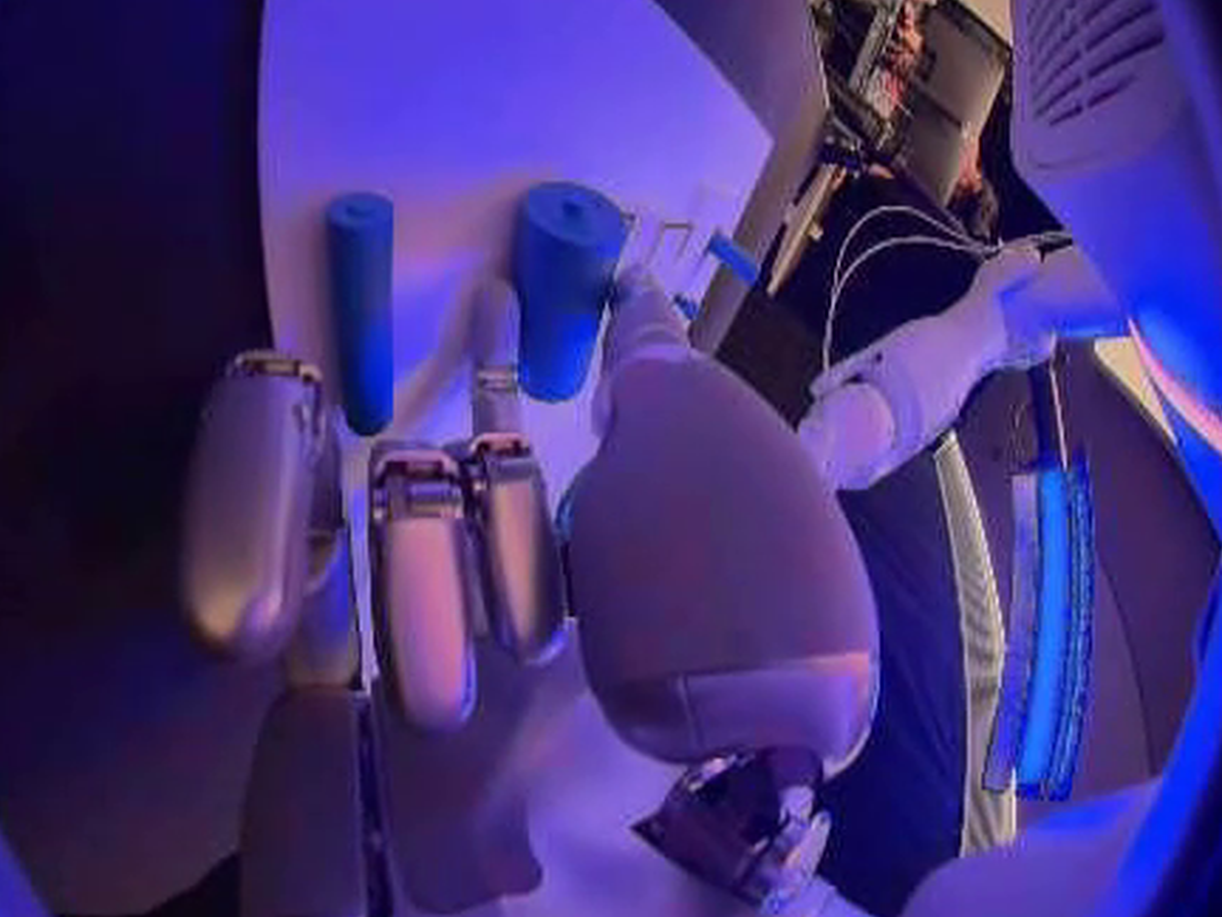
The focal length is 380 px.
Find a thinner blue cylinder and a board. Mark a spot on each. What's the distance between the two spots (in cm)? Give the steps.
Thinner blue cylinder: at (360, 307), depth: about 7.3 cm
Board: at (434, 38), depth: about 6.8 cm
Gap in the image plane: about 5.1 cm
Depth gap = 7.3 - 6.8 = 0.5 cm
Straight-line distance = sqrt(gap in the image plane^2 + depth gap^2) = sqrt(5.1^2 + 0.5^2) = 5.1 cm
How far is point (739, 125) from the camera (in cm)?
22.1
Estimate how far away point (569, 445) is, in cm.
28.5
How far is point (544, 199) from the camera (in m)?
0.115
